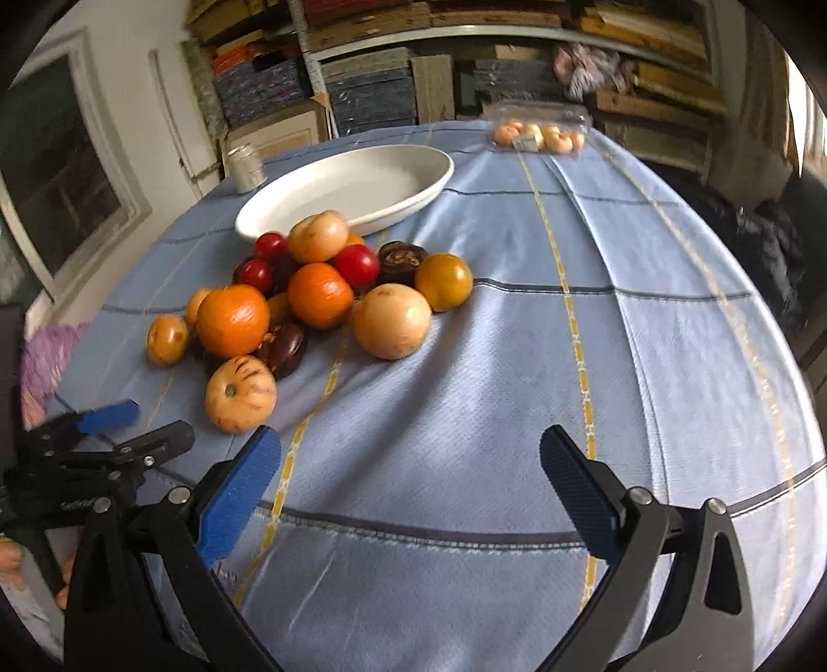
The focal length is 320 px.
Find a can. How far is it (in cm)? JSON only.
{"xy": [245, 162], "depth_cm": 45.4}
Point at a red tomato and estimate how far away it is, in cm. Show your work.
Position in the image: (357, 264)
Opposite edges: (344, 279), (372, 251)
Apparent size = sqrt((372 - 344)^2 + (279 - 251)^2) = 40 px
True size: about 2.7 cm
Depth = focal length * true size / apparent size = 320 * 2.7 / 40 = 21.6 cm
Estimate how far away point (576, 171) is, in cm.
34.1
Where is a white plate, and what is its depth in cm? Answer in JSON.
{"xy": [374, 185], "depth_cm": 36.9}
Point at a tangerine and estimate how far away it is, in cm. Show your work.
Position in the image: (320, 297)
Opposite edges: (299, 318), (341, 275)
Apparent size = sqrt((341 - 299)^2 + (318 - 275)^2) = 60 px
True size: about 3.9 cm
Depth = focal length * true size / apparent size = 320 * 3.9 / 60 = 20.8 cm
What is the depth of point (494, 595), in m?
0.098
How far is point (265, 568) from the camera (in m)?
0.115
